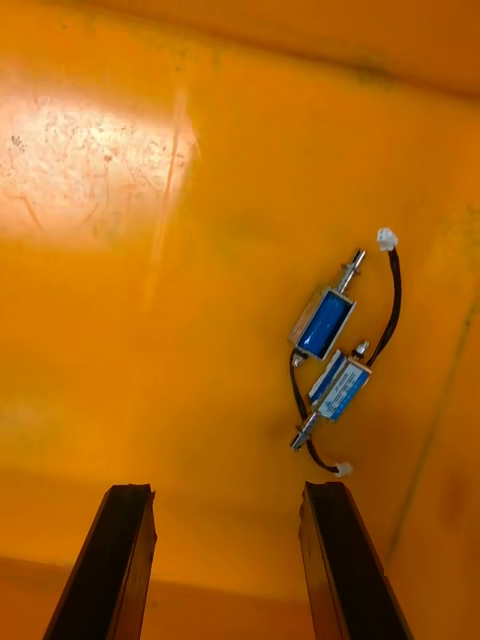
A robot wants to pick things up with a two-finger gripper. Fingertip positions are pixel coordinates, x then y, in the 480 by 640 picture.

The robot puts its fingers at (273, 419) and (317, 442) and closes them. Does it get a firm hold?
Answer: Yes

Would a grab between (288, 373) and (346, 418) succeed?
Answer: Yes

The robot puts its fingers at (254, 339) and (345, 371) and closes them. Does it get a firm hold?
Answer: No

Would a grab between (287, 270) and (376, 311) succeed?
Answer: Yes

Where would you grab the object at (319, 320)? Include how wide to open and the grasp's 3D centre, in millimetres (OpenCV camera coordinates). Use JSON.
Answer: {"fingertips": [[286, 361], [348, 272]], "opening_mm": 50, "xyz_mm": [39, 3, 180]}

